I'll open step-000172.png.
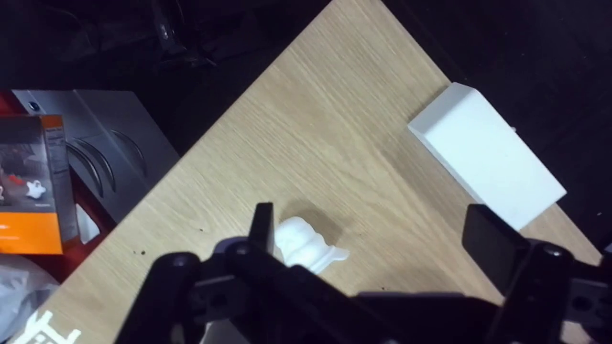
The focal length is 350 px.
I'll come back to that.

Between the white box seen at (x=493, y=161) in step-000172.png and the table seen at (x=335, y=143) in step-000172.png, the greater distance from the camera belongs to the table.
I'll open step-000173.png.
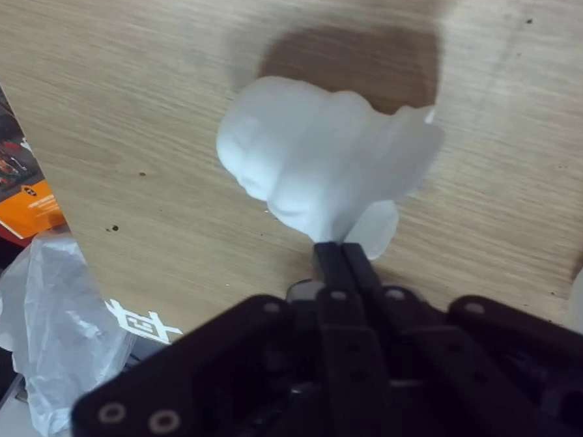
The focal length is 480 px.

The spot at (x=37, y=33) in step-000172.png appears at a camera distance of 0.466 metres.
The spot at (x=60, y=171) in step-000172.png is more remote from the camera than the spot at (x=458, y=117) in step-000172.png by 0.254 metres.
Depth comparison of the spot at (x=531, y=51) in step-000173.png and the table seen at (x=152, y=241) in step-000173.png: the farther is the table seen at (x=152, y=241) in step-000173.png.
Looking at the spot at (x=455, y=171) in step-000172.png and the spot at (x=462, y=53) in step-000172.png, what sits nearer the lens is the spot at (x=455, y=171) in step-000172.png.
